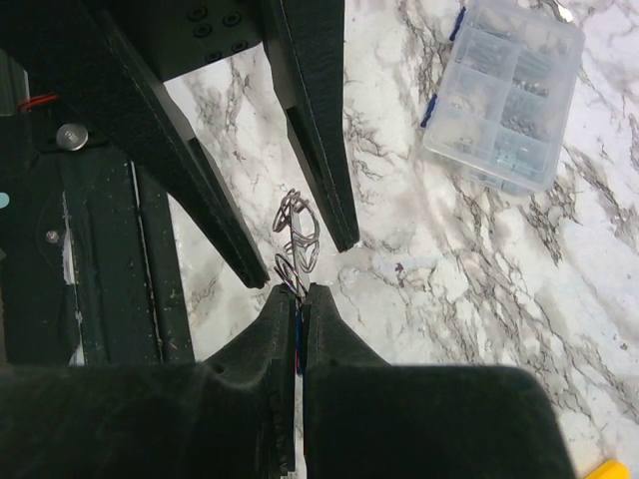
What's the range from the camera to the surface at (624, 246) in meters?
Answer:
~0.420 m
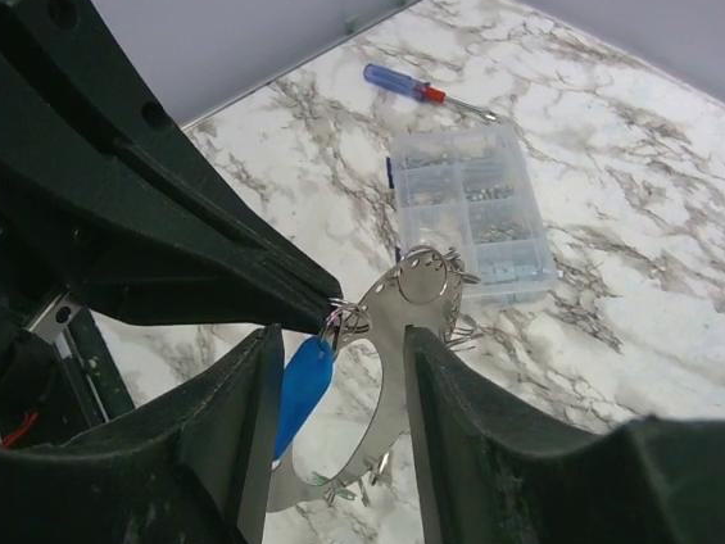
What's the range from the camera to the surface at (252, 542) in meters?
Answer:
~0.107 m
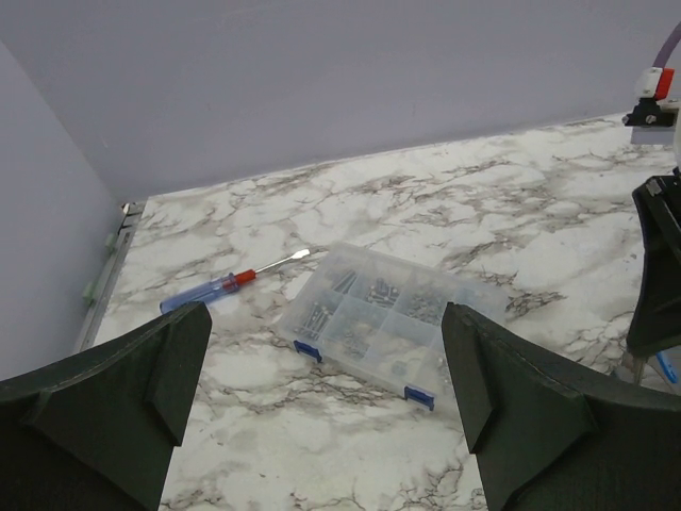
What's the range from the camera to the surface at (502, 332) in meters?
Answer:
~0.110 m
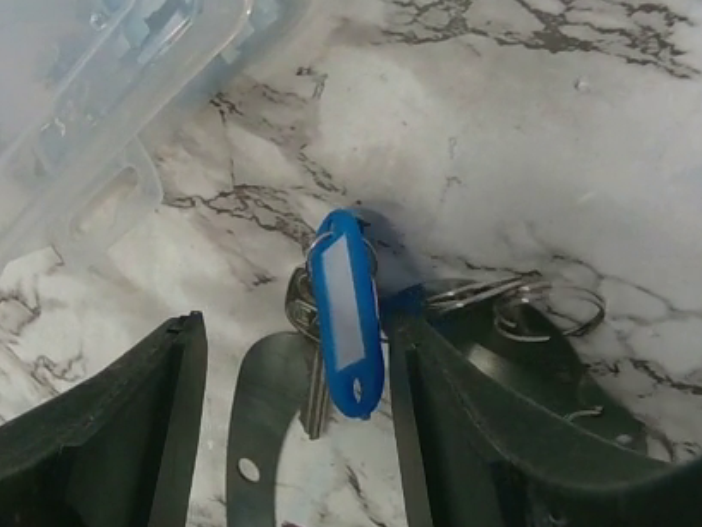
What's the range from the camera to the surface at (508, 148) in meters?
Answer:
~0.144 m
